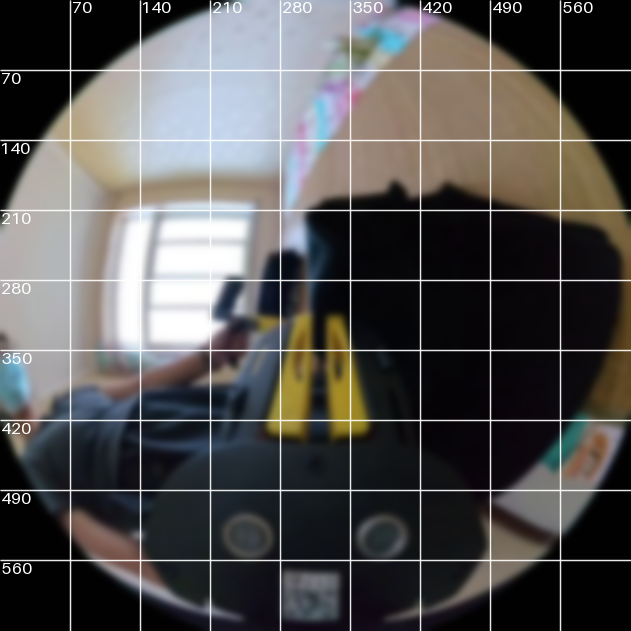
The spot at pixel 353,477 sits 0.041 m from the camera.
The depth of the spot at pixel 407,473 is 0.040 m.
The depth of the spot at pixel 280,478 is 0.041 m.
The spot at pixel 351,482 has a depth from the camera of 0.040 m.
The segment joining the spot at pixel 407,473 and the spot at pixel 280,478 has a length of 0.037 m.
